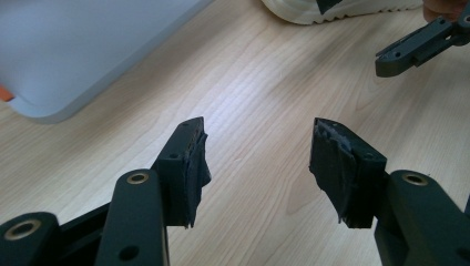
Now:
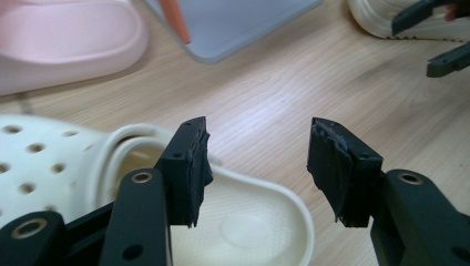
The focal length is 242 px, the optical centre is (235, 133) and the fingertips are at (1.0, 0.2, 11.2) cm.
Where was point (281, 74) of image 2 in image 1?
[174, 110]
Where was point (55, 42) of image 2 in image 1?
out of view
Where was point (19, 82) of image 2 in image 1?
out of view
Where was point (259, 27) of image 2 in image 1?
[132, 46]
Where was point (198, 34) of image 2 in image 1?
[31, 82]
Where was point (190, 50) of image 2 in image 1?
[15, 110]
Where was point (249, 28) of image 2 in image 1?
[116, 51]
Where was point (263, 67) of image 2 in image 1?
[146, 105]
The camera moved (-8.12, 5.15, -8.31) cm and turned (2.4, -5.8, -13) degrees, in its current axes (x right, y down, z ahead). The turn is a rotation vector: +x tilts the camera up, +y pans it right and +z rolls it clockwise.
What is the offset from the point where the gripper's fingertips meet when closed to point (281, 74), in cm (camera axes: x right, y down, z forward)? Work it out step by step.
In image 1: (174, 110)
Lens distortion: small
With the camera's turn undone = (174, 110) rotated by (-2.4, 5.8, 13) degrees = (205, 110)
Parallax in x = 205 - 281 = -76 px
Pixels from centre = 205 - 235 = -30 px
Depth = (focal length * move right - pixels from centre * move ahead) / parallax = (242 * (-8.12) - (-30) * (-8.31)) / (-76) = (-1965.04 - 249.3) / (-76) = -2214.34 / (-76) = 29.1 cm
Right of the camera = (x - centre x) * depth / focal length = (281 - 235) * 29.1 / 242 = 5.5 cm
Down from the camera = (y - centre y) * depth / focal length = (74 - 133) * 29.1 / 242 = -7.1 cm
From the fingertips = (right, down, depth) - fingertips = (5.5, -7.1, 29.1) - (1.0, 0.2, 11.2) = (4.5, -7.3, 17.9) cm
Is that point where the fingertips would close? no
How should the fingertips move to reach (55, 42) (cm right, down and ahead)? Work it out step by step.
In image 1: out of view, so can't triangulate
Depth by eye ≈ 25.6 cm
Right of the camera ≈ -19.2 cm
Down from the camera ≈ -9.7 cm
From the fingertips = (right, down, depth) - fingertips = (-19.2, -9.7, 25.6) - (1.0, 0.2, 11.2) = (-20.2, -9.9, 14.4) cm
Is that point where the fingertips would close? no
